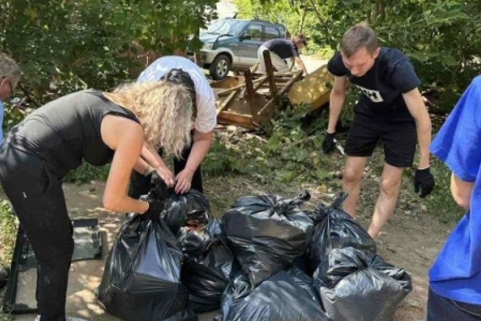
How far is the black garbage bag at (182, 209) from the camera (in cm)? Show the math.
Opposite edges: (161, 218), (208, 200)
Real span: about 29.3 cm
Apparent span = sqrt((208 - 161)^2 + (218 - 200)^2) = 50 px
Focal length: about 490 px
Depth = focal length * real span / apparent span = 490 * 29.3 / 50 = 287.1 cm
